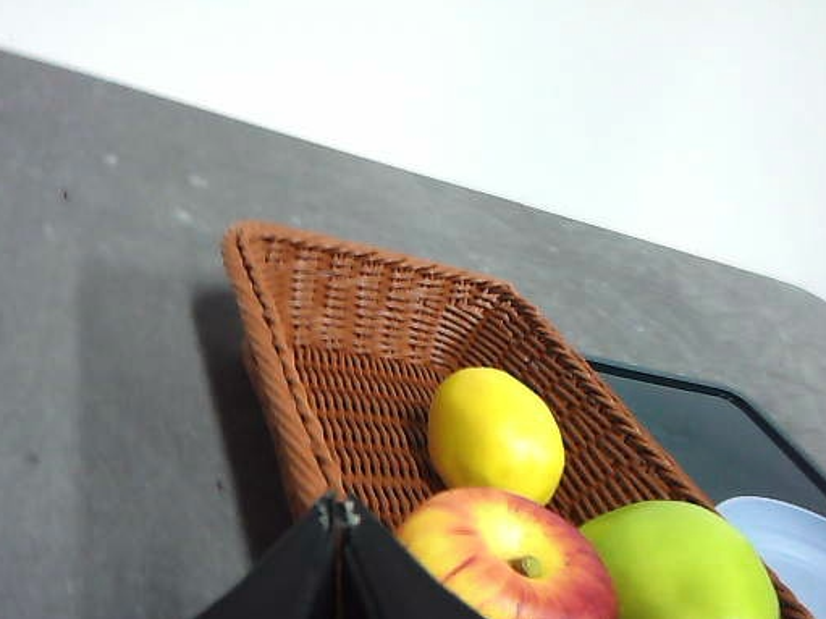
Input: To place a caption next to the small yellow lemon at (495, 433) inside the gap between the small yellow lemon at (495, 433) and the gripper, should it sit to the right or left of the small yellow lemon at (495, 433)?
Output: Left
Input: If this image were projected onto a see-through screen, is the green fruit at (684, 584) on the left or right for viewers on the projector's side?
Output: Right
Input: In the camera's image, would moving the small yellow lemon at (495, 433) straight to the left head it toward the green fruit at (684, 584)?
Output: No
